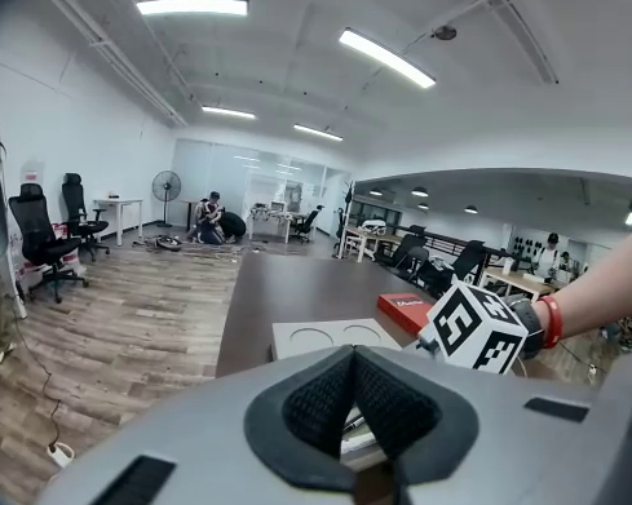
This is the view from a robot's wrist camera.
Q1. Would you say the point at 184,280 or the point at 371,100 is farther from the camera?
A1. point at 371,100

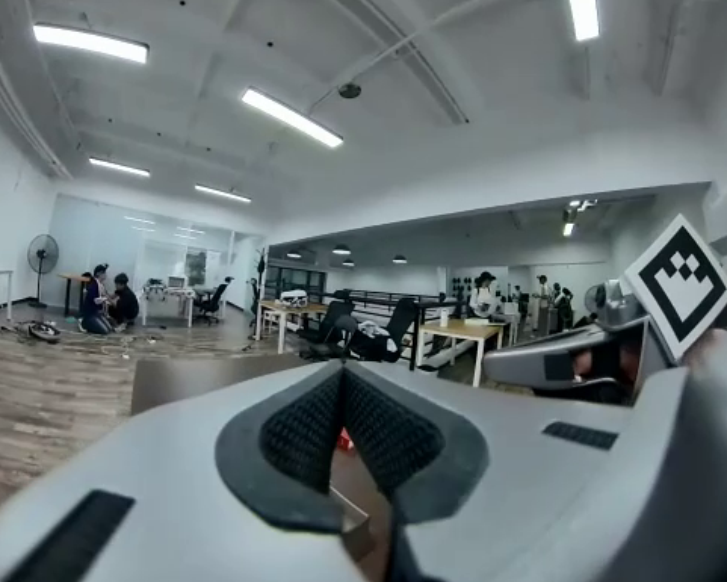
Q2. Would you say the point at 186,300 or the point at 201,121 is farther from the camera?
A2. point at 186,300

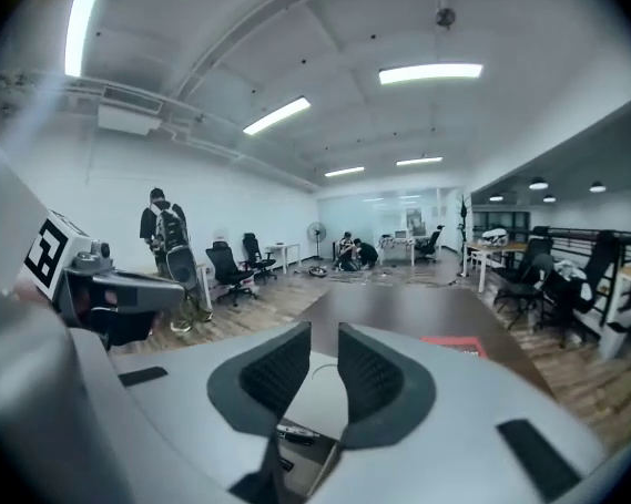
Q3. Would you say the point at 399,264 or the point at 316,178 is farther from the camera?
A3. point at 316,178

